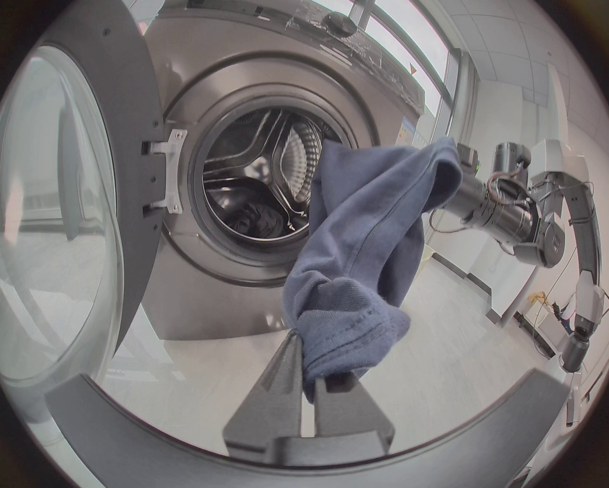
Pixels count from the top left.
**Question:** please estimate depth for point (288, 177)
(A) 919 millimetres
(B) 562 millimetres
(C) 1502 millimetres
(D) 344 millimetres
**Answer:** (B)

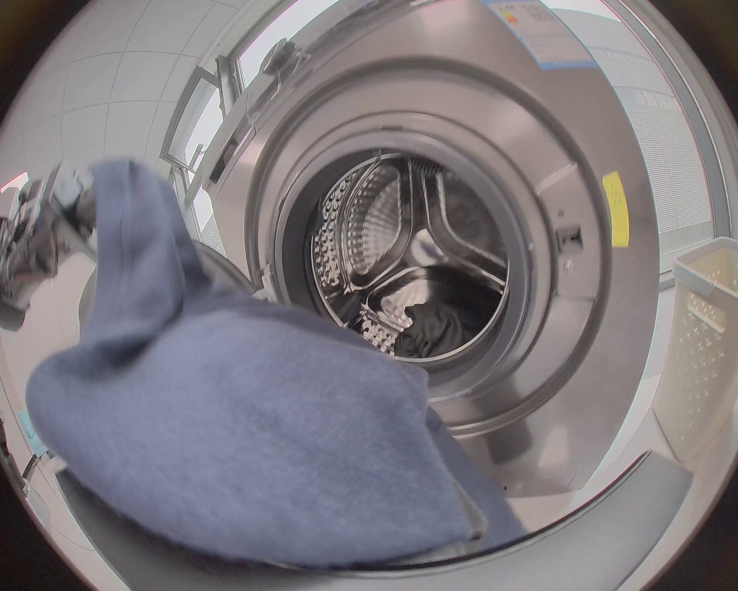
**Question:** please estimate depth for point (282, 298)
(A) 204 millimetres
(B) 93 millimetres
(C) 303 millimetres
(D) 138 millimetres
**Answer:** (C)

